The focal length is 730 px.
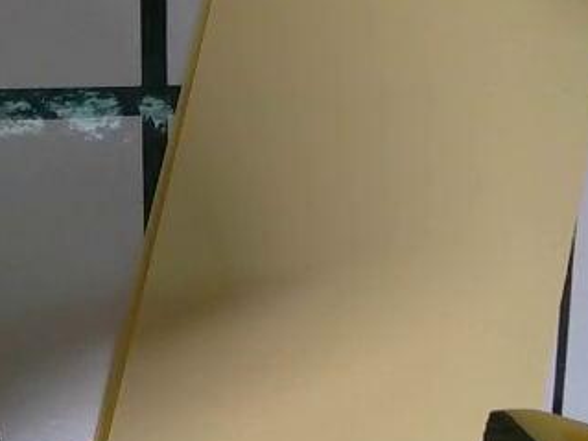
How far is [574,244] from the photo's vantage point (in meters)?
0.166

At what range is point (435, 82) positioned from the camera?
131 millimetres

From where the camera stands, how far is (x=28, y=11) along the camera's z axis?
87 mm

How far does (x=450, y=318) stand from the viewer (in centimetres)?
14.4

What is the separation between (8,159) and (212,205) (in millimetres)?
31

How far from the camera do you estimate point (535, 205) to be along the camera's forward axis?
15.4 centimetres

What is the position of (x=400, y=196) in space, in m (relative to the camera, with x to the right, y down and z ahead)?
(0.019, -0.004, 0.131)

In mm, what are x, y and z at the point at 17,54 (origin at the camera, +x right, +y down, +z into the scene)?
(-34, -21, 87)

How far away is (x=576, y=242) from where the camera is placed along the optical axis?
0.166 m

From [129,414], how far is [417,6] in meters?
0.081

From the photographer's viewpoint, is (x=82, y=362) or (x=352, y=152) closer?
(x=82, y=362)

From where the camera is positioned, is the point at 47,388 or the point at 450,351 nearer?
the point at 47,388

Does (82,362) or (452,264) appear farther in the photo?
(452,264)

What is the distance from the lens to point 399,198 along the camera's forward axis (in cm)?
13.1

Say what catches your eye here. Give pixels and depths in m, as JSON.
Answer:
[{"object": "sheet", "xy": [380, 192], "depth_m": 0.128}]

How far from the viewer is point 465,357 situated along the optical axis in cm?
14.9

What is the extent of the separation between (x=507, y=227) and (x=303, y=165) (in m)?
0.054
